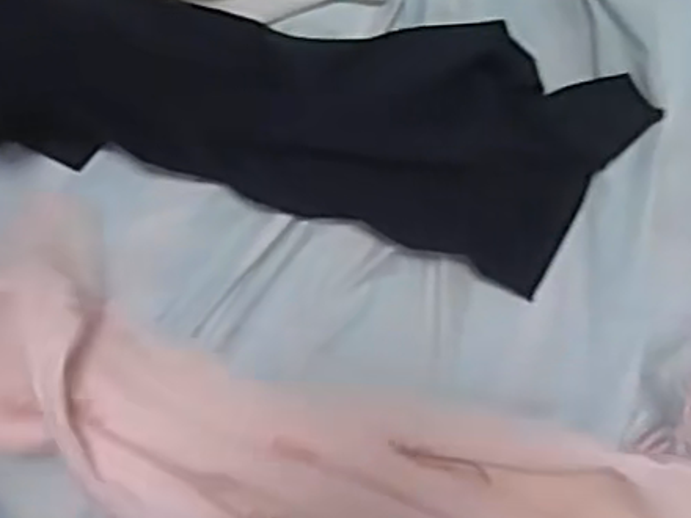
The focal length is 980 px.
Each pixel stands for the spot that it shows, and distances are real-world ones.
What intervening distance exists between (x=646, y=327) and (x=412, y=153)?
0.162 meters

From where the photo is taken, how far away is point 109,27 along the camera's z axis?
0.491 meters

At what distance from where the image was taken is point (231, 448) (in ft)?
1.764

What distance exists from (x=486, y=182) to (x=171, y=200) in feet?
0.592

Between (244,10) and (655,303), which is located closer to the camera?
(244,10)

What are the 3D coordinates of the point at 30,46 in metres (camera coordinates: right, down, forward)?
(-0.165, -0.112, 0.489)

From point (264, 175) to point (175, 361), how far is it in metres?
0.118

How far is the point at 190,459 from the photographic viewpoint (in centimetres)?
52.7

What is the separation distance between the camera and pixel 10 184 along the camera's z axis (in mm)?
564

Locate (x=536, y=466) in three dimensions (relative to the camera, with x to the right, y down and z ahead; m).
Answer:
(0.095, 0.107, 0.548)

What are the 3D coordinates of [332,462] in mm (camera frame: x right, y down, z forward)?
(-10, 110, 553)

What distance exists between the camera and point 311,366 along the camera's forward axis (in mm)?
582

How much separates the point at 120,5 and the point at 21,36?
0.180 feet

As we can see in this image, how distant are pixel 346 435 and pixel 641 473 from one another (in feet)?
0.481

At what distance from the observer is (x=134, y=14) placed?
49.3 cm

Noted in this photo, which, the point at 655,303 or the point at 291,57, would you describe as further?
the point at 655,303

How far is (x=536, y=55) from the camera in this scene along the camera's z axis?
58.1 cm

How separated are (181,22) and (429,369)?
0.801ft

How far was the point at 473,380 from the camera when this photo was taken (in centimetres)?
59.0

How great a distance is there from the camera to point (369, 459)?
0.557 meters
